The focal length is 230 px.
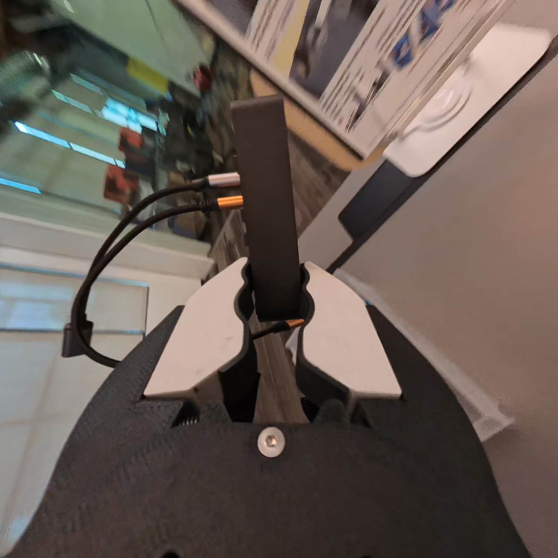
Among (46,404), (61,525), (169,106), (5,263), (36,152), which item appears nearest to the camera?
(61,525)

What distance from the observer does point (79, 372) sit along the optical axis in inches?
85.17

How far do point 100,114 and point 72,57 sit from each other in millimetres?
1091

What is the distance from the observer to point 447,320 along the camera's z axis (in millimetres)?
376

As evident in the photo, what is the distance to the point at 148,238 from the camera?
313.0cm

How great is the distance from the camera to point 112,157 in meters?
4.265

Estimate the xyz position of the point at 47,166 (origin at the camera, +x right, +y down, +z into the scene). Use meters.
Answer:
(-3.455, -1.683, 3.490)

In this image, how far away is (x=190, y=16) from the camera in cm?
27.8

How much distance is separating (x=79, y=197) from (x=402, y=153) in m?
4.462

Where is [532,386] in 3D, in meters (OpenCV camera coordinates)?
(0.317, 0.134, 0.293)

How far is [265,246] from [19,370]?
9.719ft

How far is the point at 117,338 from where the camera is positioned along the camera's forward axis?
2518mm

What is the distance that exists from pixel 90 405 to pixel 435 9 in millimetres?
476

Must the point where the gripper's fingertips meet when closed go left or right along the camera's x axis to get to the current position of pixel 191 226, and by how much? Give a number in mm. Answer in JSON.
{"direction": "left", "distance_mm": 1377}

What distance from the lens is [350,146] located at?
0.374 m

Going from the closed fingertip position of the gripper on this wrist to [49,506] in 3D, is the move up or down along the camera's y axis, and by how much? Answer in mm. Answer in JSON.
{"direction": "down", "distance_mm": 52}

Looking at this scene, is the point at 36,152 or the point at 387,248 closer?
the point at 387,248

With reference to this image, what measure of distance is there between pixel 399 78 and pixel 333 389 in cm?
42.0

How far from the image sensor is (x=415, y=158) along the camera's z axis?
1.501ft

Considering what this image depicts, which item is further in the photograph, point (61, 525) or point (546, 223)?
point (546, 223)

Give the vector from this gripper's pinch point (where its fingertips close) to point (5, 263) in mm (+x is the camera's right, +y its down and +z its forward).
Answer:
(-2746, -144, 2206)

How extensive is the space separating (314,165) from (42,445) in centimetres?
299.5

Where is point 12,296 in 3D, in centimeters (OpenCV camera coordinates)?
(-257.5, 17.3, 226.5)

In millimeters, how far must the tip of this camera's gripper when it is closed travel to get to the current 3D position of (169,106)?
5879

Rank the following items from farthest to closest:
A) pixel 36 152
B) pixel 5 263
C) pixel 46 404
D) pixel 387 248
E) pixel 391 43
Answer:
pixel 36 152
pixel 5 263
pixel 46 404
pixel 387 248
pixel 391 43

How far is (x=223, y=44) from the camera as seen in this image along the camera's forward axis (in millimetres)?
294

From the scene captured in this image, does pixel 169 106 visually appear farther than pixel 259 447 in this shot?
Yes
